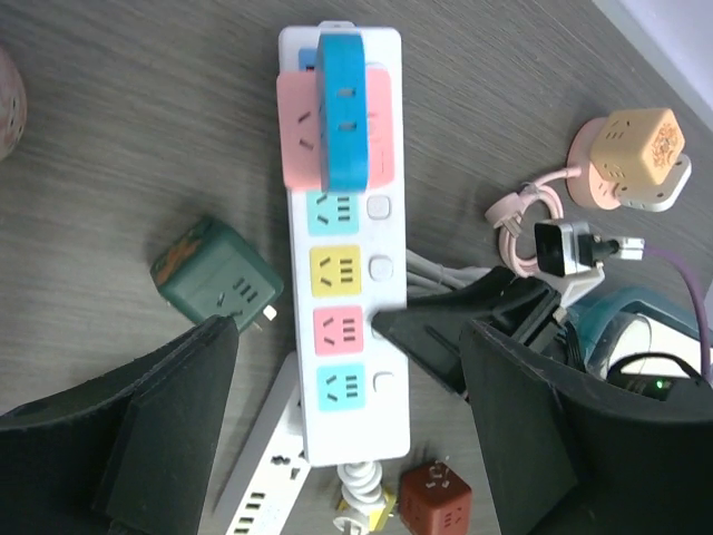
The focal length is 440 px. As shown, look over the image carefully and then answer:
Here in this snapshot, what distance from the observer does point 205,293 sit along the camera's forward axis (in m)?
0.26

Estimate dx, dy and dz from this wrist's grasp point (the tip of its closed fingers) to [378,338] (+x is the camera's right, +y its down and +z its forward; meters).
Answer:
(0.018, 0.029, 0.157)

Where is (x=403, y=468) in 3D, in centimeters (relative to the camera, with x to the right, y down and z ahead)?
(4.9, 21.3, 46.6)

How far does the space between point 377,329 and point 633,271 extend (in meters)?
0.49

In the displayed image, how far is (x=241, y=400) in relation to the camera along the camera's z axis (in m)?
0.35

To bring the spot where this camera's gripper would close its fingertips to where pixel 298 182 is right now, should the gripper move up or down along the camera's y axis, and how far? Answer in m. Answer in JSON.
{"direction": "up", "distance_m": 0.064}

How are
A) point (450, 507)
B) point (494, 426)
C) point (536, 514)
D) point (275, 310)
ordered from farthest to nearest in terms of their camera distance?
1. point (450, 507)
2. point (275, 310)
3. point (494, 426)
4. point (536, 514)

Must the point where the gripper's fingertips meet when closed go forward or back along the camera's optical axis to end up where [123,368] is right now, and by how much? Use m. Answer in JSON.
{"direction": "back", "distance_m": 0.056}

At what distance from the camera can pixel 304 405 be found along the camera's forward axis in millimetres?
305

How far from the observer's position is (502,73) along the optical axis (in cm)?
40.4

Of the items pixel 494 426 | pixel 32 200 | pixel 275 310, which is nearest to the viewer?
pixel 494 426

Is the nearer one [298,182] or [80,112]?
[298,182]

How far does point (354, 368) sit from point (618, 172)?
0.34m

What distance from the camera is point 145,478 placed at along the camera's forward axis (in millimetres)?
81

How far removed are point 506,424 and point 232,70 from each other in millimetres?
276

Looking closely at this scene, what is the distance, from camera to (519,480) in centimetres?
9.5

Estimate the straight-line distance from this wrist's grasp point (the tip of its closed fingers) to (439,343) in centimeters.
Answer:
17.1

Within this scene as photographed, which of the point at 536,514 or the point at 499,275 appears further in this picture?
the point at 499,275

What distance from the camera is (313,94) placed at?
213 mm

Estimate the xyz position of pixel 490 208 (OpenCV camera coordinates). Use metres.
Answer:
(0.126, -0.058, 0.415)

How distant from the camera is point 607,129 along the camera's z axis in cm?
43.9

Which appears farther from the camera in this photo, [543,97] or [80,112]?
[543,97]

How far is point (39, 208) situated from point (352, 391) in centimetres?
22.6

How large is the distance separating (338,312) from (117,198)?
157 millimetres

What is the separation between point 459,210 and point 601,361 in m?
0.23

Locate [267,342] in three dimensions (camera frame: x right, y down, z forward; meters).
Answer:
(-0.072, 0.058, 0.349)

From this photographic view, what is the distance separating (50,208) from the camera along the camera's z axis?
25.5 cm
